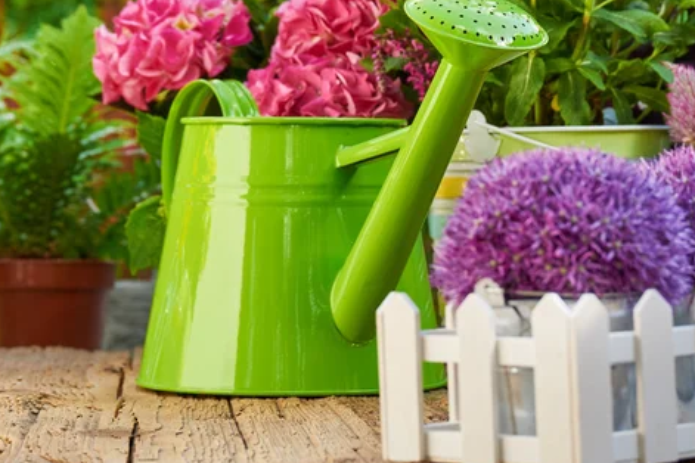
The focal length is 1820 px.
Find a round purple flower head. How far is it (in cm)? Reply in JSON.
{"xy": [565, 229], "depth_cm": 101.2}
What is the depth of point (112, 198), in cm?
190.2
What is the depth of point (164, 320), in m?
1.34
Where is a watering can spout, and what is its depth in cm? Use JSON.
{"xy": [425, 143], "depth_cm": 117.8}
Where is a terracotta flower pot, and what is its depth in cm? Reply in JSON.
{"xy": [45, 301], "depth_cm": 179.2}
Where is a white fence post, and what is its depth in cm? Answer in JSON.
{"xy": [552, 384], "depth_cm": 100.4}
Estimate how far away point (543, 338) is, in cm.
100.5
